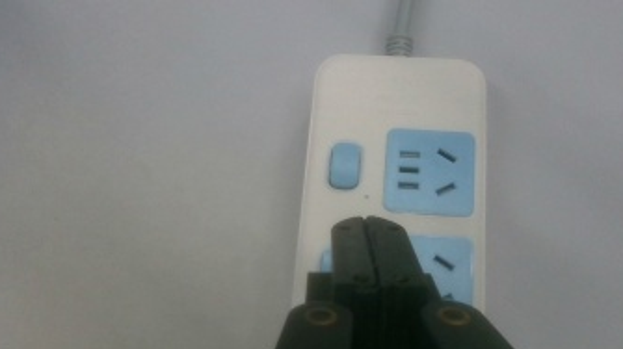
Q: What's the depth of the small blue switch in this frame? Answer in a sentence.
A: The picture puts the small blue switch at a depth of 15.8 cm.
Q: Can I get the width of the small blue switch? Answer in a sentence.
A: The breadth of the small blue switch is about 1.2 cm.
Q: The small blue switch length? Answer in a sentence.
A: Based on the photo, the length of the small blue switch is estimated at 1.8 cm.
